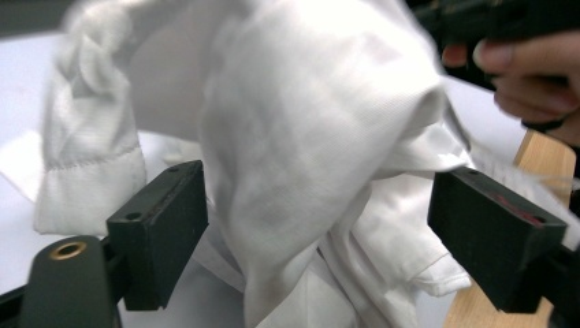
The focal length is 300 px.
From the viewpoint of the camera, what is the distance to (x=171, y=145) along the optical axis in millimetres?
238

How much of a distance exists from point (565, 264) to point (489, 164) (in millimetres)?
254

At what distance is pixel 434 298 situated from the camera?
177mm

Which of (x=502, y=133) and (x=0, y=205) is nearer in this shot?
(x=0, y=205)

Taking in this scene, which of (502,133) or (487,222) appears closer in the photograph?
(487,222)

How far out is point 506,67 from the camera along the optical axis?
17.0cm

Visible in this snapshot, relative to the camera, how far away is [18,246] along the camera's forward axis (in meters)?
0.17

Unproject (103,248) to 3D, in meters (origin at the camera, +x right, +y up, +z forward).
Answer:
(-0.039, -0.018, 0.062)

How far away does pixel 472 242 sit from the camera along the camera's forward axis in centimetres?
7.8

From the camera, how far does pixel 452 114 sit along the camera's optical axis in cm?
34.1

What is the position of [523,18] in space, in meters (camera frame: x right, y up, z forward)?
(0.123, 0.077, 0.156)

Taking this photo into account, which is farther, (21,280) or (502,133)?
(502,133)

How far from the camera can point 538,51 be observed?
0.16 meters

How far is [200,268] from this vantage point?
0.550 ft

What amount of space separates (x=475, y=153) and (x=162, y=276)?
308 mm

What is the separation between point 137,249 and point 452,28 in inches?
8.05
